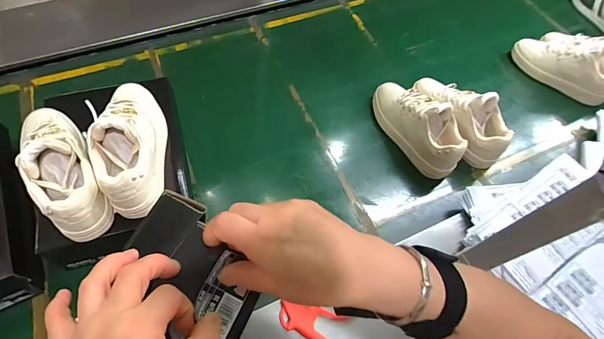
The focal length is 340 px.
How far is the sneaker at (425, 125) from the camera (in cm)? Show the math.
Opposite edges: (379, 85), (453, 170)
Physical size parallel to the image plane ≈ 24.8 cm
Apparent size = √((453 − 379)² + (170 − 85)²) = 113 px
Depth = focal length × physical size ÷ apparent size = 340 × 24.8 ÷ 113 = 74.6 cm
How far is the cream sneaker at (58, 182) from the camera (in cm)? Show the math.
Opposite edges: (33, 111), (86, 242)
Physical size parallel to the image plane ≈ 21.7 cm
Apparent size = √((86 − 33)² + (242 − 111)²) = 141 px
Depth = focal length × physical size ÷ apparent size = 340 × 21.7 ÷ 141 = 52.3 cm
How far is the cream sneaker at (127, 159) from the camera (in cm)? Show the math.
Opposite edges: (134, 82), (124, 217)
Physical size parallel to the image plane ≈ 21.8 cm
Apparent size = √((134 − 124)² + (217 − 82)²) = 135 px
Depth = focal length × physical size ÷ apparent size = 340 × 21.8 ÷ 135 = 54.9 cm
